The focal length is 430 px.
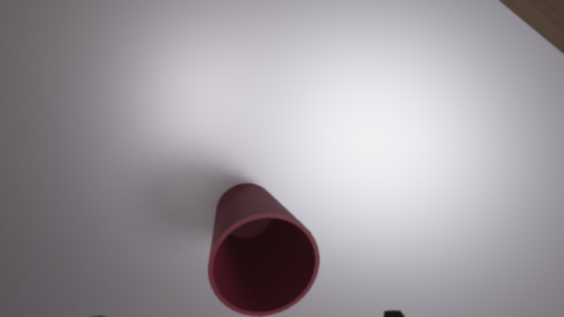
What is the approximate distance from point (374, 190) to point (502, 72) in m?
0.15

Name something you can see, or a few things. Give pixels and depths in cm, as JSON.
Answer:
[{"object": "cup", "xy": [260, 253], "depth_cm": 34.5}]

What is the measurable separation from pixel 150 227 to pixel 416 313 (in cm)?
27.2

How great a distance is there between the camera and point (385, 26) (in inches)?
13.84

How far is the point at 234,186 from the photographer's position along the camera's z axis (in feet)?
1.17

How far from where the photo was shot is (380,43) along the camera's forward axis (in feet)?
1.16

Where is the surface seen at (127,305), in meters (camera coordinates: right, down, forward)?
(-0.131, 0.124, 0.365)

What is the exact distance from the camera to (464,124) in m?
0.39

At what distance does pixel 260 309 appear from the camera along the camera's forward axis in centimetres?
28.5

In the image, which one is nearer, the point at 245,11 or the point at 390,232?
the point at 245,11

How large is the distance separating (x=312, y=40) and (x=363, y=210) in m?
0.16

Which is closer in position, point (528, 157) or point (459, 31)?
point (459, 31)

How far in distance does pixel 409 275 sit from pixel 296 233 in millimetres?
165

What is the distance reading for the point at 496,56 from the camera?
0.38 metres

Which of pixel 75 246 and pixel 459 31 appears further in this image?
pixel 459 31

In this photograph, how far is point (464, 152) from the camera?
0.40m

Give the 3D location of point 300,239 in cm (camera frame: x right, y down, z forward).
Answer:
(1.3, 5.8, 30.5)

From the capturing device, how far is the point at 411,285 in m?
0.42
